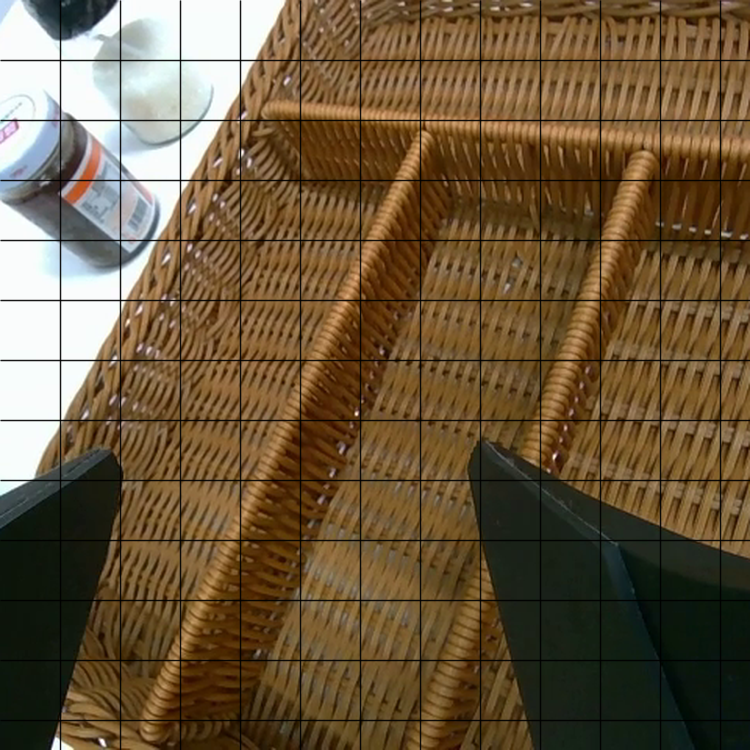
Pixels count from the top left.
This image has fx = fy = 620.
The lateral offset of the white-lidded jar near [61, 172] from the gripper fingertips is 12.8 cm left.
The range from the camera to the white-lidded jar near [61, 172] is 32.5 cm.
